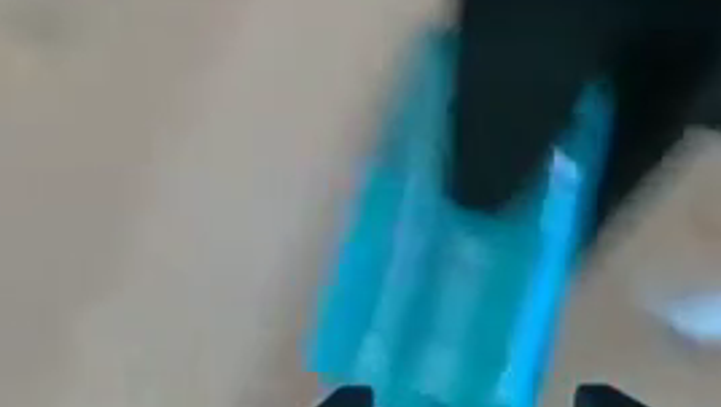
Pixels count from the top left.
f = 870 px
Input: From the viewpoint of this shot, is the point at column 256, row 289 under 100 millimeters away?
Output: no
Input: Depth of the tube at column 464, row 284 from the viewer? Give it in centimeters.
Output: Estimated at 12.6 centimeters.
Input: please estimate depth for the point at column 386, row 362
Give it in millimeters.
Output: Depth: 126 millimeters.
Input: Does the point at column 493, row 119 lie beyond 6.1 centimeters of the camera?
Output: yes
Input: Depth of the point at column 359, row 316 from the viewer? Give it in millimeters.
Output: It's 133 millimeters away.
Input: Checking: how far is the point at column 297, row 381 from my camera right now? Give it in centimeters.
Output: 24.3 centimeters or so.
